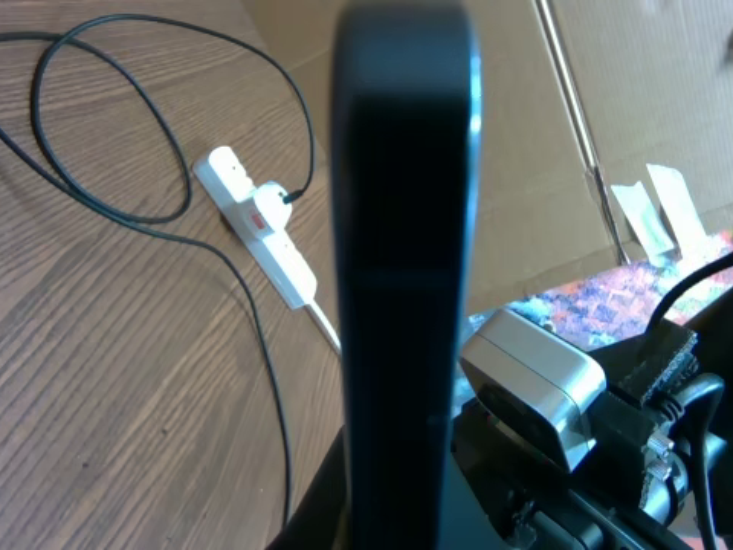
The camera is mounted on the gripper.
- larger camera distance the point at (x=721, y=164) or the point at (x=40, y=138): The point at (x=721, y=164)
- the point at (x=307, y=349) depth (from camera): 62.2 cm
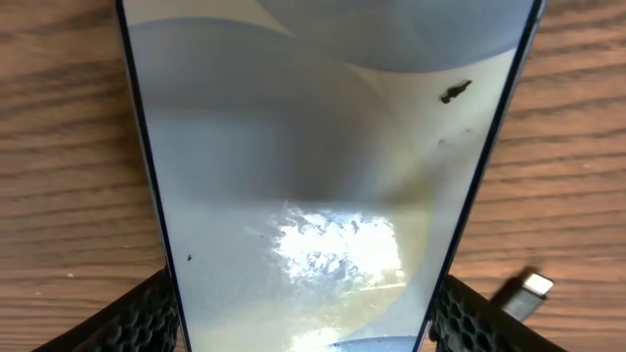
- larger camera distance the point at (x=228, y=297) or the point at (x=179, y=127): The point at (x=228, y=297)
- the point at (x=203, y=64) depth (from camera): 6.9 cm
